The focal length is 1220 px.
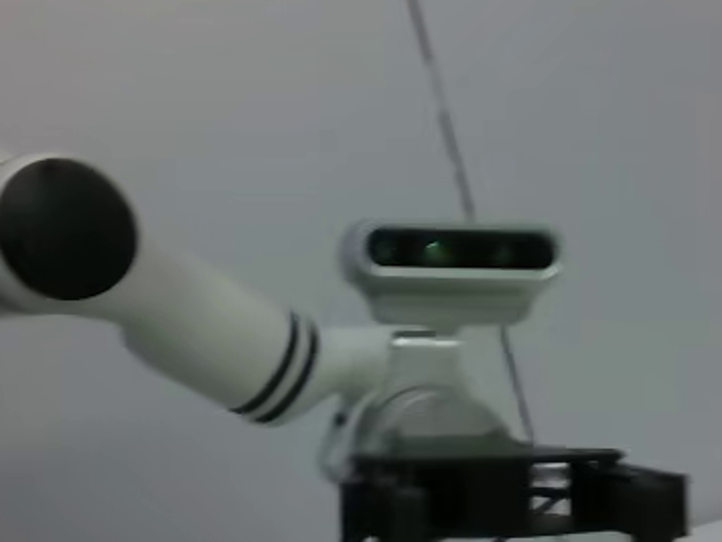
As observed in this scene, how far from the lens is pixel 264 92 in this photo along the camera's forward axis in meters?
0.878

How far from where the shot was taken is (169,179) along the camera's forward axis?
87.8cm

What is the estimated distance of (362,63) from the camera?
2.889 ft

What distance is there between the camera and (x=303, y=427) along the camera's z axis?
0.891 metres

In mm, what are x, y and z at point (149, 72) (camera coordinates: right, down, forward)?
(-145, -137, 872)

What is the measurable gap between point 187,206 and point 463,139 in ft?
0.664

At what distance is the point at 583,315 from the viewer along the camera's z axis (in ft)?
2.980

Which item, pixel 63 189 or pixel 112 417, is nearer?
pixel 63 189

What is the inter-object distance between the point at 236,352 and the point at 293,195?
350 millimetres

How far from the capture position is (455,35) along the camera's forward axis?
2.907 feet

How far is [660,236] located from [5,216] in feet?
1.839

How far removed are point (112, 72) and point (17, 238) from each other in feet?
1.366

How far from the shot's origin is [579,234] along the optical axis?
90.4 cm

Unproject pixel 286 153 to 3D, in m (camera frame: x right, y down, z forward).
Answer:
(-0.052, -0.083, 0.882)

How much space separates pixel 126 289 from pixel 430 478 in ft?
0.481

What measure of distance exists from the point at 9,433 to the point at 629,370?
0.451 m

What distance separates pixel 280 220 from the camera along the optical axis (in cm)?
88.5

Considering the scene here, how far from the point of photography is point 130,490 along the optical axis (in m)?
0.889

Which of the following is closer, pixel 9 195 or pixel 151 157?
pixel 9 195

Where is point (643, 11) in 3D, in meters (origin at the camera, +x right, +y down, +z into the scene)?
(0.207, -0.190, 0.897)

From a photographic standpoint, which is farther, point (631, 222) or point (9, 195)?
point (631, 222)
